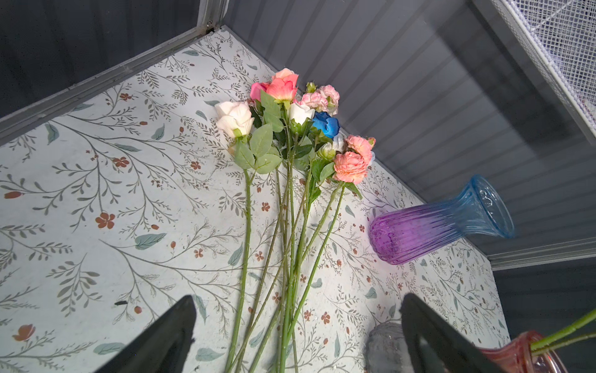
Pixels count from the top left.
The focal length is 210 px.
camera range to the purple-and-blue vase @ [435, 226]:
14.5 inches
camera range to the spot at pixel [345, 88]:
22.2 inches
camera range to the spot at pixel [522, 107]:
18.2 inches
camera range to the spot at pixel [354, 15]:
17.8 inches
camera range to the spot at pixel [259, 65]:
20.3 inches
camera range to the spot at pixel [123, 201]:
10.3 inches
